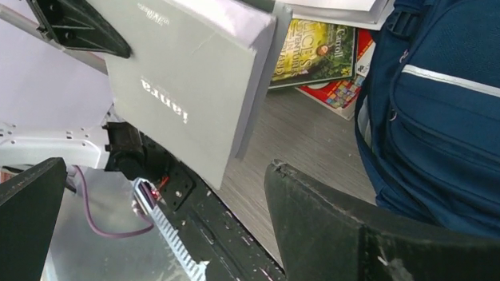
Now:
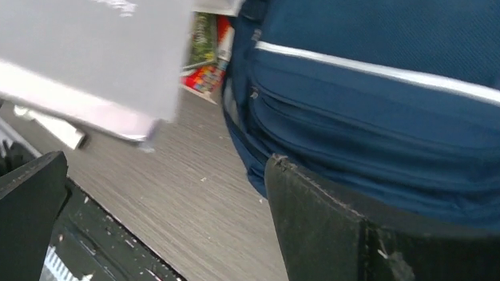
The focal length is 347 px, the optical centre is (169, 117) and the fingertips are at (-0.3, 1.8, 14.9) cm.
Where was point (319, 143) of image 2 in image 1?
[469, 181]
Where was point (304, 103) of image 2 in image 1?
[454, 137]
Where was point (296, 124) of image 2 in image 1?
[443, 156]
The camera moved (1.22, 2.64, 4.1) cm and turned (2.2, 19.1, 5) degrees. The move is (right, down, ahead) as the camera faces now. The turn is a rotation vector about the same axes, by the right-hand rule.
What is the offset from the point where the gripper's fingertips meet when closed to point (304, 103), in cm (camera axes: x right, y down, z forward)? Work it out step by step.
Match in image 1: (454, 137)
Lens distortion: small
Corrected for the turn = (454, 137) rotated by (-2.2, -19.1, -5) degrees = (299, 130)
Disparity in y = 130 - 103 = 27 px
Pixels from centre = 130 - 117 = 13 px
Depth = (focal length * move down - pixels from centre * move ahead) / disparity = (347 * 2.64 - 13 * 4.1) / 27 = (916.08 - 53.3) / 27 = 862.78 / 27 = 32.0 cm
Right of the camera ≈ 12.6 cm
Down from the camera ≈ -1.3 cm
From the fingertips = (right, down, depth) - fingertips = (12.6, -1.3, 32.0) - (-0.3, 1.8, 14.9) = (12.9, -3.1, 17.1) cm
Between the fingers? no
